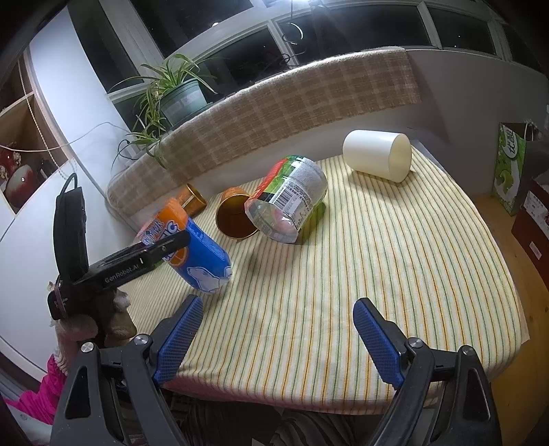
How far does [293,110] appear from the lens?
1.176 feet

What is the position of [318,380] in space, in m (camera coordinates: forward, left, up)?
(0.151, -0.037, -0.125)

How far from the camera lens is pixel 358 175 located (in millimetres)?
316

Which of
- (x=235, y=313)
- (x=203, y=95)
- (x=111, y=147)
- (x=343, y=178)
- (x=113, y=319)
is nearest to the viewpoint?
(x=113, y=319)

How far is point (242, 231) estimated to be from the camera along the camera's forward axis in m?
0.331

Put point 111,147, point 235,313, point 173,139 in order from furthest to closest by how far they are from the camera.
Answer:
1. point 111,147
2. point 173,139
3. point 235,313

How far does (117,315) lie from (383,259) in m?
0.288

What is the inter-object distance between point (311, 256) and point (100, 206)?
72.3 centimetres

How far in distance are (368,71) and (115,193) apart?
75.9 cm

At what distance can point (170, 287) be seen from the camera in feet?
1.044

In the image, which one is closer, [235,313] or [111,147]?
[235,313]

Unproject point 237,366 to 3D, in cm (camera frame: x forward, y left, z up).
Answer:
(18.7, 4.0, -13.4)

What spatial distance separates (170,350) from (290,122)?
16.46 inches

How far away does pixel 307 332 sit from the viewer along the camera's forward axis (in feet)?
0.618

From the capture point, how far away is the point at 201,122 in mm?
384

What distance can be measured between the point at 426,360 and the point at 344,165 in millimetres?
355

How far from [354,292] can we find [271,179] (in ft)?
0.535

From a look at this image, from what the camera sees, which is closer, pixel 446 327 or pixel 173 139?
pixel 446 327

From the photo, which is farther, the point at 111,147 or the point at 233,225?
the point at 111,147

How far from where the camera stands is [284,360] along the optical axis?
17.7 centimetres

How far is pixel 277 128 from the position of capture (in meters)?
0.388

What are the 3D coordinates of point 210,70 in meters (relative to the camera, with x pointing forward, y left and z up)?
(0.856, 0.366, 0.922)

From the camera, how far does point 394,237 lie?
0.697ft
